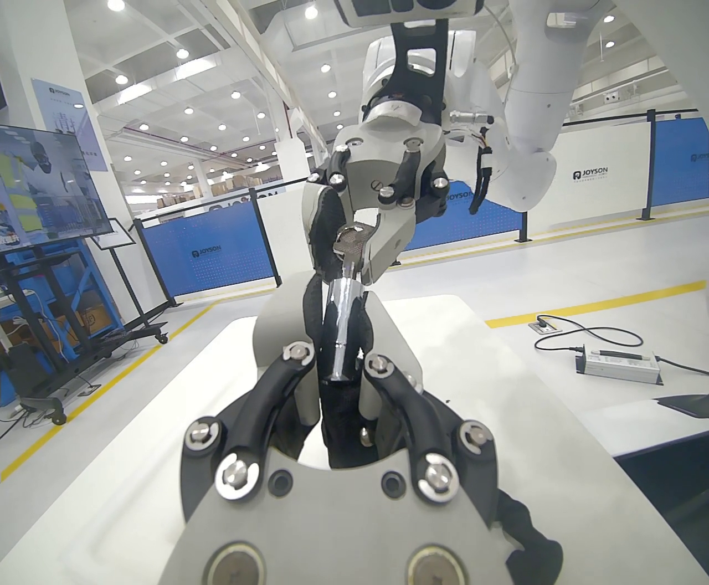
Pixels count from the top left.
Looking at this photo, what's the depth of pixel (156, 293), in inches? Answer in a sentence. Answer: Pixel (156, 293) lies at roughly 133.9 in from the camera.
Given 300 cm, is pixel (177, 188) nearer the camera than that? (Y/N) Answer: N.
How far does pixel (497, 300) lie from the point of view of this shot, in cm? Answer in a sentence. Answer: The camera is separated from pixel (497, 300) by 178.6 cm.
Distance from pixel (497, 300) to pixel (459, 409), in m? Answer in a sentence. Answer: In the real scene, pixel (459, 409) and pixel (497, 300) are separated by 1.745 m, point to point.
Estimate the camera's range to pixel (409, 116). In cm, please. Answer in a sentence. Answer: The camera is separated from pixel (409, 116) by 17.0 cm.
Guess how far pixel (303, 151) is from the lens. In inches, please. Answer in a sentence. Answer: In this image, the depth of pixel (303, 151) is roughly 177.5 in.
